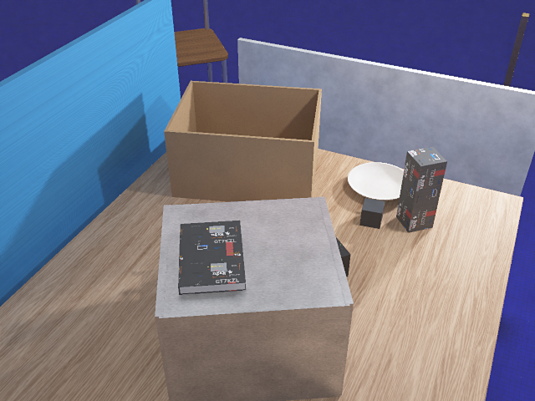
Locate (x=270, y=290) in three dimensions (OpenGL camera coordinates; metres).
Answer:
(0.005, -0.160, -1.070)

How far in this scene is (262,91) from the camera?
1.81 metres

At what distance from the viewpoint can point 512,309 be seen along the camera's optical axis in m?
2.41

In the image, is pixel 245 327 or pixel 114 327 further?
pixel 114 327

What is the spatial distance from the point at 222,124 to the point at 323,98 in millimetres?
478

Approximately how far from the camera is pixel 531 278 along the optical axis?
100.39 inches

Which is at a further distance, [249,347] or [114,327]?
[114,327]

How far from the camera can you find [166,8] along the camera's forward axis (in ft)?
6.08

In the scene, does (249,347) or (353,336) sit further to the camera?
(353,336)

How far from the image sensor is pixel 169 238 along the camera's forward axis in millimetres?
1181

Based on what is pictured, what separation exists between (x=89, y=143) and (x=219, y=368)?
0.84 meters

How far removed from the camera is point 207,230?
46.09 inches

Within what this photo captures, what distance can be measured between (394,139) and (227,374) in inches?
51.00

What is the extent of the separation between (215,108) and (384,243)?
2.249 ft

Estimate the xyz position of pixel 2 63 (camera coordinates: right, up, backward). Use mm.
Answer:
(-1866, 964, -4229)

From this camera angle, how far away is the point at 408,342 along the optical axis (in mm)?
1312

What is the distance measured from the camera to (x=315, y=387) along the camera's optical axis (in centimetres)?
117.8
